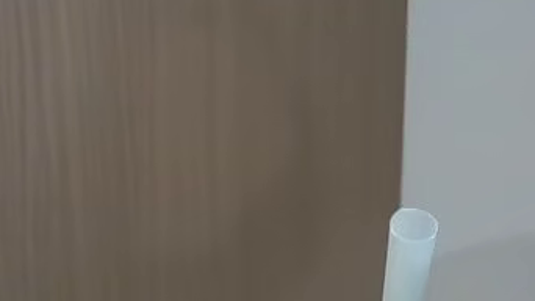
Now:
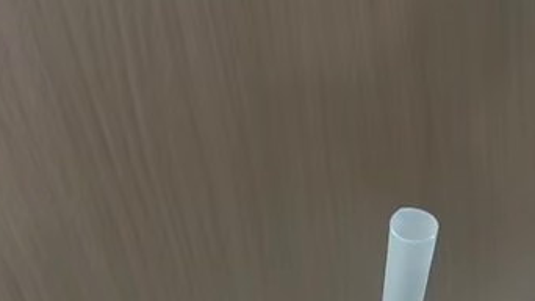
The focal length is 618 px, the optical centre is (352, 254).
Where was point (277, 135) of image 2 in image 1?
[135, 297]
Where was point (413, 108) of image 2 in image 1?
[240, 282]
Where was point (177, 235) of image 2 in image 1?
out of view
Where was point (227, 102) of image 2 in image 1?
[100, 270]
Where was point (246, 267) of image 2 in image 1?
out of view
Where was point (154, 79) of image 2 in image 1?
[47, 250]
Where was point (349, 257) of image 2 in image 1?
out of view
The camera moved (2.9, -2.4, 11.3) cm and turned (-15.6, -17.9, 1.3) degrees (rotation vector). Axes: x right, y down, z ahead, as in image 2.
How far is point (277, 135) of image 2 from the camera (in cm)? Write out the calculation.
Same point in image 1: (135, 297)
Lens distortion: small
Without the rotation = (135, 297) rotated by (15.6, 17.9, -1.3) degrees = (335, 131)
Disparity in x = 335 - 277 = 58 px
Pixels from centre = 335 - 352 = -17 px
Depth = (focal length × move right - pixels from centre × move ahead) / disparity = (618 × 2.9 - (-17) × 11.3) / 58 = (1792.2 - (-192.1)) / 58 = 1984.3 / 58 = 34.2 cm
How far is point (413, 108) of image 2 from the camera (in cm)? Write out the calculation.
Same point in image 1: (240, 282)
Lens distortion: small
Without the rotation = (240, 282) rotated by (15.6, 17.9, -1.3) degrees = (434, 111)
Disparity in x = 434 - 413 = 21 px
Pixels from centre = 434 - 352 = 82 px
Depth = (focal length × move right - pixels from centre × move ahead) / disparity = (618 × 2.9 - 82 × 11.3) / 21 = (1792.2 - 926.6) / 21 = 865.6 / 21 = 41.2 cm
